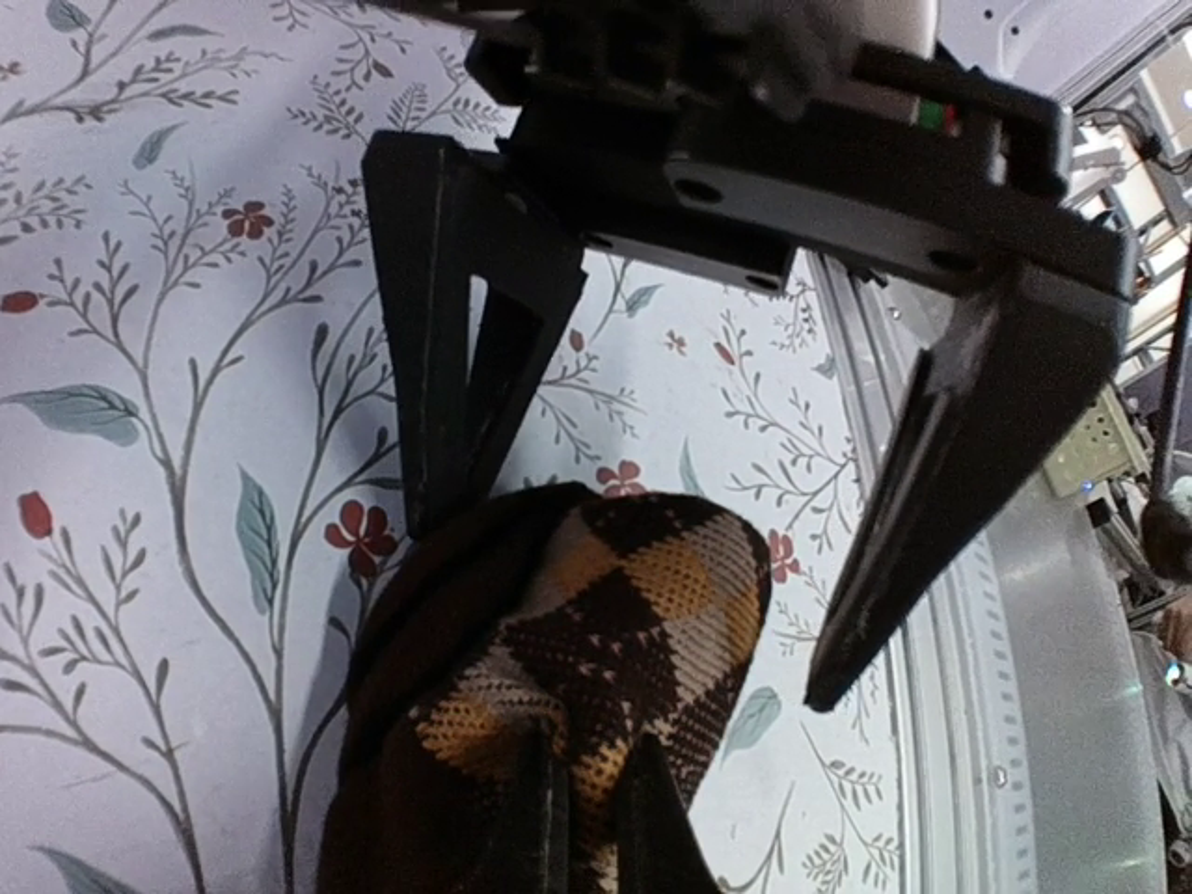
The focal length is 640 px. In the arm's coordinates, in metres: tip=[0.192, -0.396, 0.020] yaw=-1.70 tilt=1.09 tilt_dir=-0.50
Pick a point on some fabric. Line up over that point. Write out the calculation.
Fabric: at (589, 619)
Going straight down, the gripper lands at: (504, 761)
Gap right in the image ~ -0.007 m (measured parallel to the ground, though from here the point appears right of the landing spot)
Gap up in the image ~ 0.021 m
Image right, in the arm's axes = (cos(yaw), sin(yaw)) = (cos(-1.70), sin(-1.70)) = (-0.129, -0.992)
Image up, in the arm's axes = (-sin(yaw), cos(yaw)) = (0.992, -0.129)
Move = gap right * image right + gap up * image up = -0.007 * (-0.129, -0.992) + 0.021 * (0.992, -0.129) = (0.022, 0.004) m
Goal = tip + move = (0.192, -0.396) + (0.022, 0.004) = (0.214, -0.392) m
Distance to move = sqrt(0.022**2 + 0.004**2) = 0.022 m
Already lined up (within 0.02 m)? 0.022 >= 0.02, so no
